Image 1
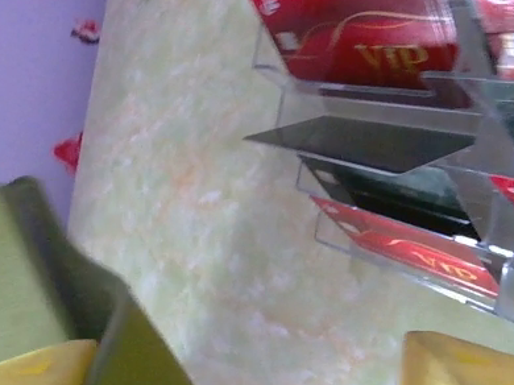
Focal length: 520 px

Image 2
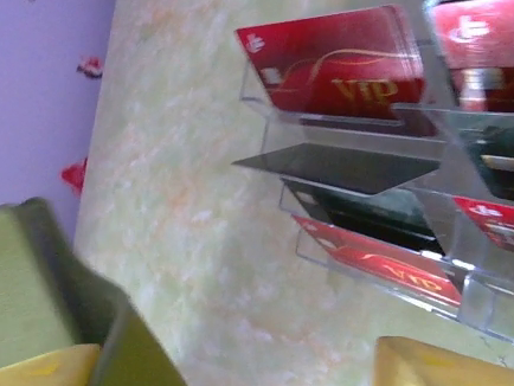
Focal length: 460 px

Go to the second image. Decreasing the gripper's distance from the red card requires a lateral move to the right.
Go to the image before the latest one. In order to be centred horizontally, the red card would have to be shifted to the left.
